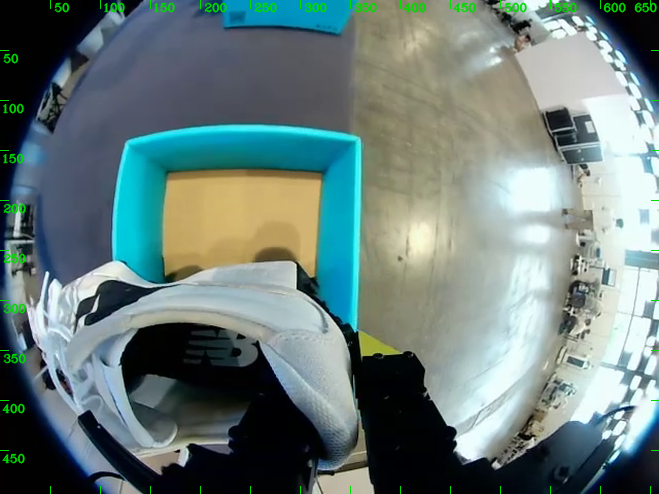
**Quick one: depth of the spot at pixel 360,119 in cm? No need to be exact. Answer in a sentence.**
The range from the camera to the spot at pixel 360,119 is 118 centimeters.

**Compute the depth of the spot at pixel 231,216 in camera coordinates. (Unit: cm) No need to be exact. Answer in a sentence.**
The distance from the camera to the spot at pixel 231,216 comes out to 31 centimeters.

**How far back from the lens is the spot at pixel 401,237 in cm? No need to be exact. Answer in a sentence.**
Relative to the camera, the spot at pixel 401,237 sits at a depth of 133 centimeters.

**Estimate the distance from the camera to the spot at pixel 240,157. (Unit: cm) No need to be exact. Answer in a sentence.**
The distance from the camera to the spot at pixel 240,157 is 26 centimeters.

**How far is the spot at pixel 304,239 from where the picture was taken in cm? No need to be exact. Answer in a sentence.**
The depth at the spot at pixel 304,239 is 35 centimeters.

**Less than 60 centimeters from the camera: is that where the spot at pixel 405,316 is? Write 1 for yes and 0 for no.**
0

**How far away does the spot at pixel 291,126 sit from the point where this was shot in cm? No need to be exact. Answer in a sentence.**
In camera coordinates, the spot at pixel 291,126 has a depth of 33 centimeters.

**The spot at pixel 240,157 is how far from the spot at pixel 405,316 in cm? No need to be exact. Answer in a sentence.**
The segment joining the spot at pixel 405,316 and the spot at pixel 240,157 has a length of 139 centimeters.

